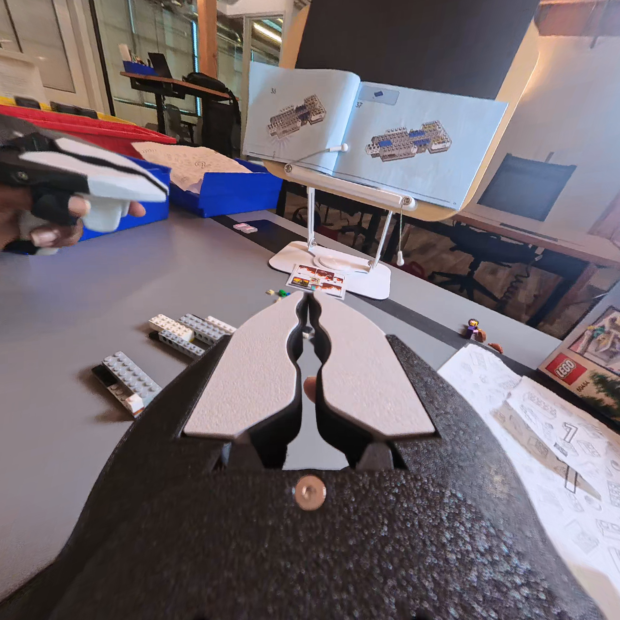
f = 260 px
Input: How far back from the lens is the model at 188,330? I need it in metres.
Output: roughly 0.278 m
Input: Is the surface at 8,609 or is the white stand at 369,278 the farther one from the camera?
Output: the white stand at 369,278
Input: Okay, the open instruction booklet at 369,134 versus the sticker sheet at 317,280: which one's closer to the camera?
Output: the open instruction booklet
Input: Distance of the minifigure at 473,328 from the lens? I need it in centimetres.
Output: roughly 38.7 cm
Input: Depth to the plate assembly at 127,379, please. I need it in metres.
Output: roughly 0.214 m
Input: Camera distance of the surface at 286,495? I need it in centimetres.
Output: roughly 4.9 cm
